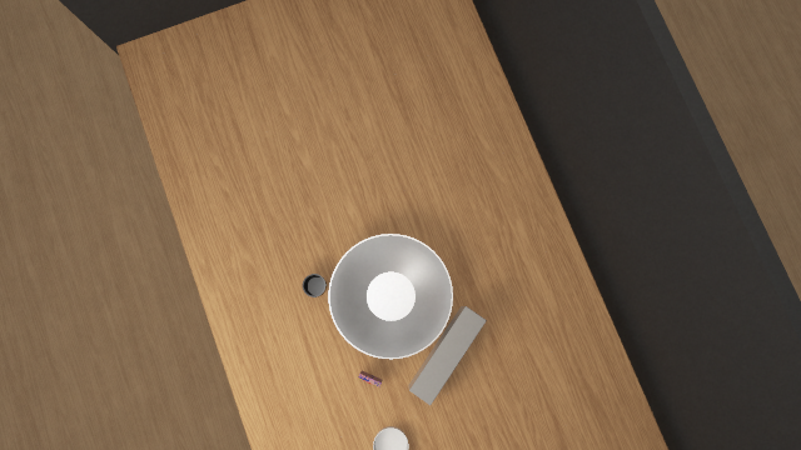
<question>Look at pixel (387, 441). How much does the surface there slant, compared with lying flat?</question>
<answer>0 degrees</answer>
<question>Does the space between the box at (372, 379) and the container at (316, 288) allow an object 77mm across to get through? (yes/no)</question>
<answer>Yes</answer>
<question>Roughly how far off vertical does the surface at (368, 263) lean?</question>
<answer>52 degrees</answer>
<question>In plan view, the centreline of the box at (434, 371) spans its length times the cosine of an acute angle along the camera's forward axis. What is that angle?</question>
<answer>32 degrees</answer>
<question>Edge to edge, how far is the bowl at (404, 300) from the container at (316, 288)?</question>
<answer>15mm</answer>
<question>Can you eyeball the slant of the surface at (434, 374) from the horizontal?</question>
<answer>0 degrees</answer>
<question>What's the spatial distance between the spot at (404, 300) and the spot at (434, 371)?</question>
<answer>147mm</answer>
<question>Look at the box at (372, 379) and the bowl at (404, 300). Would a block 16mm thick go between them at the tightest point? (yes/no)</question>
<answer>Yes</answer>
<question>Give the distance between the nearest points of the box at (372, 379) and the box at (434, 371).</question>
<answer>47mm</answer>
